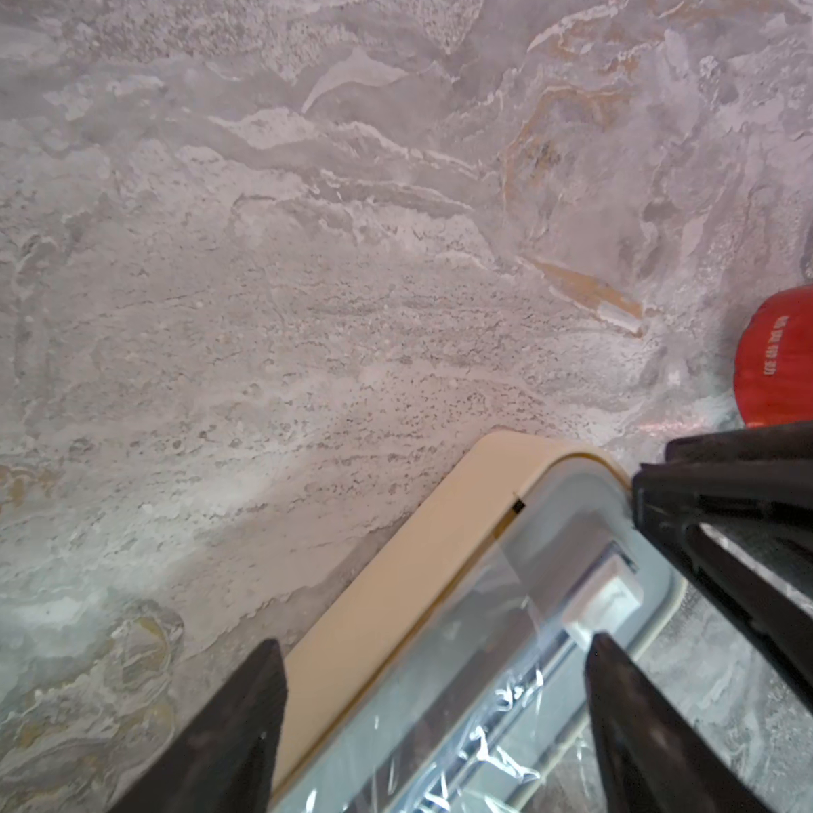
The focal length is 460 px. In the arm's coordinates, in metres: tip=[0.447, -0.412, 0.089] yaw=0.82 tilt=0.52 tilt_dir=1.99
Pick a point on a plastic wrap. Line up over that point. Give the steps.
Plastic wrap: pixel (453, 738)
Spot straight below the gripper: (428, 632)
Gap right in the image ≈ 0.005 m
Gap up in the image ≈ -0.021 m
Image right, in the arm's axes = (cos(yaw), sin(yaw)) = (cos(0.82), sin(0.82)) = (0.682, 0.731)
Image up, in the arm's axes = (-sin(yaw), cos(yaw)) = (-0.731, 0.682)
Move = gap right · image right + gap up · image up = 0.005 · (0.682, 0.731) + (-0.021) · (-0.731, 0.682) = (0.019, -0.011) m
Goal = tip + move = (0.447, -0.412) + (0.019, -0.011) = (0.466, -0.423) m
Length of the move = √(0.019² + (-0.011)²) = 0.022 m
Lined up before the move (within 0.02 m)? 0.022 ≥ 0.02, so no
